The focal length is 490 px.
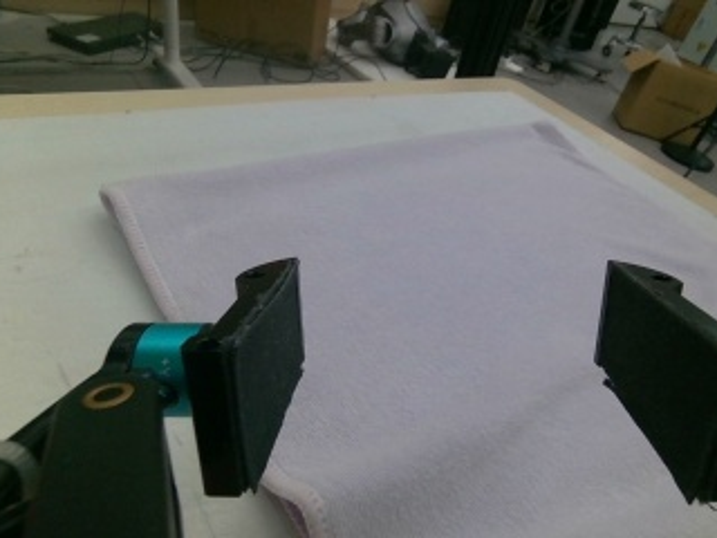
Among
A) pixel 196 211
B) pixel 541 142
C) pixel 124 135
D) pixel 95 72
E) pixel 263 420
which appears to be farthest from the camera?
pixel 95 72

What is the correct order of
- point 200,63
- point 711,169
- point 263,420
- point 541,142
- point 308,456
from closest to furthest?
point 263,420
point 308,456
point 541,142
point 200,63
point 711,169

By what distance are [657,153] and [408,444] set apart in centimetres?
264.2

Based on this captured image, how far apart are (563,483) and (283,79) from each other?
2087 mm

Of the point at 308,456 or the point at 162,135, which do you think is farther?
the point at 162,135

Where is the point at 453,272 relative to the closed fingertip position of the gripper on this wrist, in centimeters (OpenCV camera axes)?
(3.3, -0.6, 15.7)

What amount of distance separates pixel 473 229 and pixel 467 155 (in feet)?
0.341

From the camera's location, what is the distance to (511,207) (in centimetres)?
33.5

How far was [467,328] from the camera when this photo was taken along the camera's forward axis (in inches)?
9.34

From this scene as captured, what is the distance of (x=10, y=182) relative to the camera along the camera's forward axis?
259 mm

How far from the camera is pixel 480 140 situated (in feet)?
1.315

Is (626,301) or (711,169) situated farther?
(711,169)

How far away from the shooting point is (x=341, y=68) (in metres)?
2.234

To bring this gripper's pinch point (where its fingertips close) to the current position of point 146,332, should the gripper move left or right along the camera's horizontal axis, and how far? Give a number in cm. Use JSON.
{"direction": "left", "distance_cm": 5.4}

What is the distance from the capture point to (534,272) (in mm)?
283

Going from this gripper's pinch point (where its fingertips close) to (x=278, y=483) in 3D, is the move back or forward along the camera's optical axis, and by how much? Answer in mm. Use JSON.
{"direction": "forward", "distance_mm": 45}

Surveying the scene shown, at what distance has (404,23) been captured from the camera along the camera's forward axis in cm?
228.1

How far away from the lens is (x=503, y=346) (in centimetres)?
23.2

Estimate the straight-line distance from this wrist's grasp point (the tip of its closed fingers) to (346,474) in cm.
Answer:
9.1

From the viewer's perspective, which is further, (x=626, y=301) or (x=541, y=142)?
(x=541, y=142)

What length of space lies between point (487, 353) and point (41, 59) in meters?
2.055

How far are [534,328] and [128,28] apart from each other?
7.417ft

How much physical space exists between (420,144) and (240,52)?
2046 millimetres

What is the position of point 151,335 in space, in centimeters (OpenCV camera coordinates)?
(-3.3, 1.1, 8.2)

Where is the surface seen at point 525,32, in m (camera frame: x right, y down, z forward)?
(1.094, -1.547, 3.079)

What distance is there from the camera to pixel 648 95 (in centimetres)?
232.0

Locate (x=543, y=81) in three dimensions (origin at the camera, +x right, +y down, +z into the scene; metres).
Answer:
(1.097, -1.109, 2.784)
